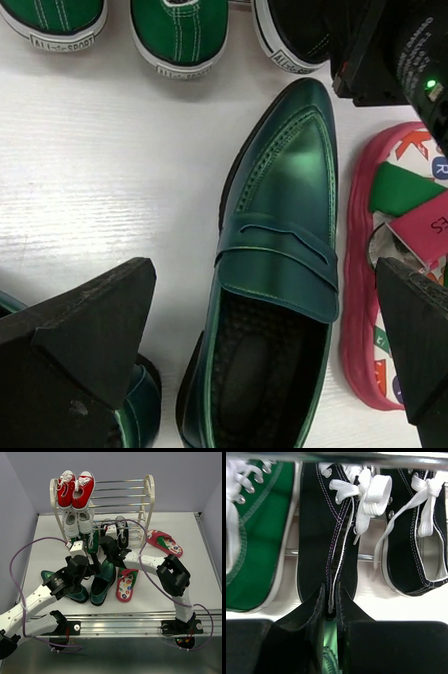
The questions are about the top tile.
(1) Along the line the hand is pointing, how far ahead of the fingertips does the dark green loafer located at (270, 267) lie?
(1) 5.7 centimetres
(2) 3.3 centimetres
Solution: (1) 5.7 centimetres
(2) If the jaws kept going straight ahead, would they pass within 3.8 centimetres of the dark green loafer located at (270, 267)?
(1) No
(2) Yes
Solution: (1) No
